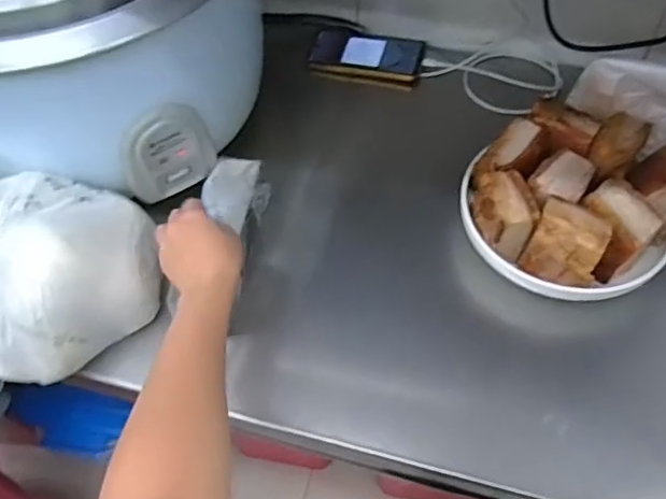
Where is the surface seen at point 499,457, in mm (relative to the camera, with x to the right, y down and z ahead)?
(169, 212, 615)

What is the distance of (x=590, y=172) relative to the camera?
0.615m

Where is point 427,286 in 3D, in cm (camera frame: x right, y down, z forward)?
(11.0, 4.3, 70.2)

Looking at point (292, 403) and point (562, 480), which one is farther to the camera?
point (292, 403)

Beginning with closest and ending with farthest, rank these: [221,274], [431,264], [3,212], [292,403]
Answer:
[221,274], [3,212], [292,403], [431,264]

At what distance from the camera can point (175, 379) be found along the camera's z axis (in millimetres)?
417

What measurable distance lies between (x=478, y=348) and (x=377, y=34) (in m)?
0.477

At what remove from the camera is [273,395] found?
640mm

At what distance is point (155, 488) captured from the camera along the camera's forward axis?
34.9 cm

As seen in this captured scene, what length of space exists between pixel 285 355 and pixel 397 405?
5.24 inches

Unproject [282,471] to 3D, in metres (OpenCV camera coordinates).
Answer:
(-0.111, 0.489, 1.332)

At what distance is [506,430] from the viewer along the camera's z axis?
2.059 ft

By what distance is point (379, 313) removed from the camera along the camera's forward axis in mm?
691

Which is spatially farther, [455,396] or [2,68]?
[455,396]

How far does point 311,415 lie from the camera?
2.109 feet

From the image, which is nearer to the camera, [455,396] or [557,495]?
[557,495]

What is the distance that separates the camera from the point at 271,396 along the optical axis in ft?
2.098

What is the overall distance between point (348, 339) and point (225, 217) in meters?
0.197

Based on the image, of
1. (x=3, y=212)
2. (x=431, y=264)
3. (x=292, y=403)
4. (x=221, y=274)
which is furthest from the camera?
(x=431, y=264)

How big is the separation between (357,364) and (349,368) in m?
0.011

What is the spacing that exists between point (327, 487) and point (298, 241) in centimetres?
80.9

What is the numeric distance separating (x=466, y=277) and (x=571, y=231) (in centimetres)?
16.2

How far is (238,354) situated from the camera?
0.640 meters
